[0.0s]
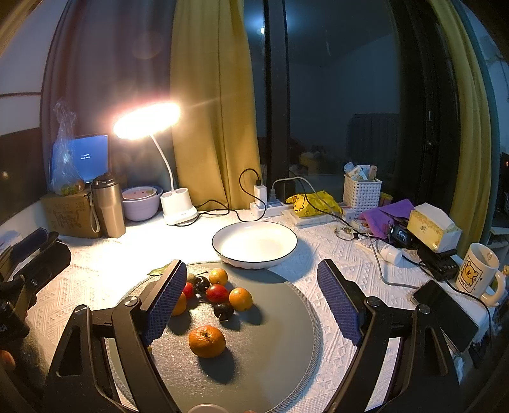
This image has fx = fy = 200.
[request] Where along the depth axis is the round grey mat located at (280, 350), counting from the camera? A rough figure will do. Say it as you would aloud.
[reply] twenty centimetres
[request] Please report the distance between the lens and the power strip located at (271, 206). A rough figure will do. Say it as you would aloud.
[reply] fifty-eight centimetres
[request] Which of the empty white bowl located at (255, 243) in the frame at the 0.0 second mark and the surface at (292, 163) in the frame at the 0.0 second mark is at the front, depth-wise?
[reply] the empty white bowl located at (255, 243) in the frame at the 0.0 second mark
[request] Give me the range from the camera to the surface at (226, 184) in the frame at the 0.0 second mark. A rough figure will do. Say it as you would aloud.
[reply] sixty-one centimetres
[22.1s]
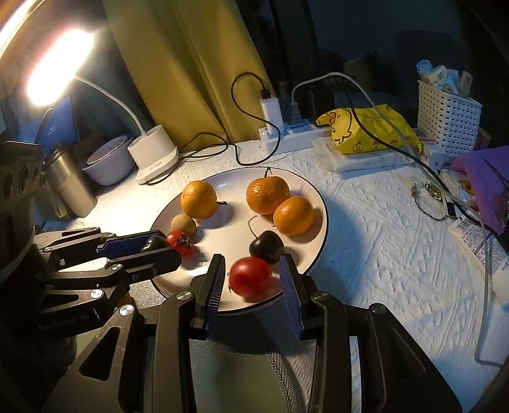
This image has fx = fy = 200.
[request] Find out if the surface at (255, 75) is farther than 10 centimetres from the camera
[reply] yes
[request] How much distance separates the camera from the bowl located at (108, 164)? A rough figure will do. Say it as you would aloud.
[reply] thirty-three centimetres
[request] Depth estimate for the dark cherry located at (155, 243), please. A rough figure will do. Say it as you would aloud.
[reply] fourteen centimetres
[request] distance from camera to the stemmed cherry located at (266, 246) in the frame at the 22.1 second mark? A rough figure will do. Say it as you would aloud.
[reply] fifteen centimetres
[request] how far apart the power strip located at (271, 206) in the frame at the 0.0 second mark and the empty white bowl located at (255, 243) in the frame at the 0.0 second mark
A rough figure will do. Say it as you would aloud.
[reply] eighteen centimetres
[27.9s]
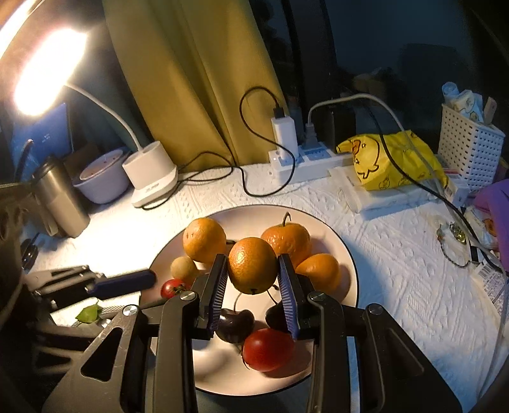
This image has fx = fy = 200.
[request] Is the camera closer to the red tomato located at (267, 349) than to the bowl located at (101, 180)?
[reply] yes
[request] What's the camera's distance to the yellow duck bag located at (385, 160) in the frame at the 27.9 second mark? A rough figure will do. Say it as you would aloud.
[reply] seventeen centimetres
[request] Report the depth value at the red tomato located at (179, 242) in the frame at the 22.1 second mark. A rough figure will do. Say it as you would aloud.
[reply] seventeen centimetres
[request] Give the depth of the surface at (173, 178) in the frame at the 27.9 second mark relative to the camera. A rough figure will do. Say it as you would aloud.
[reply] thirty-two centimetres
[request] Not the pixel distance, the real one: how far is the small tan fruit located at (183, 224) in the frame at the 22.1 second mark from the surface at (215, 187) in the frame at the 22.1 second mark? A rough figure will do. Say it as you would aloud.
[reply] seven centimetres
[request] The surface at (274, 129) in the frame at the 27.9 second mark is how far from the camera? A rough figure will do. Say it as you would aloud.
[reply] twenty-six centimetres
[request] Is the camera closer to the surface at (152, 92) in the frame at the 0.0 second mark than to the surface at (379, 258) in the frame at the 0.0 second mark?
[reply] no
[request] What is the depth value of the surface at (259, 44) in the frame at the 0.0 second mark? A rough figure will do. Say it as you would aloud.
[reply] forty-eight centimetres
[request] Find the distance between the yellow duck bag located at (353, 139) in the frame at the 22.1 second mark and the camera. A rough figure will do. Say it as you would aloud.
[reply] twenty-one centimetres
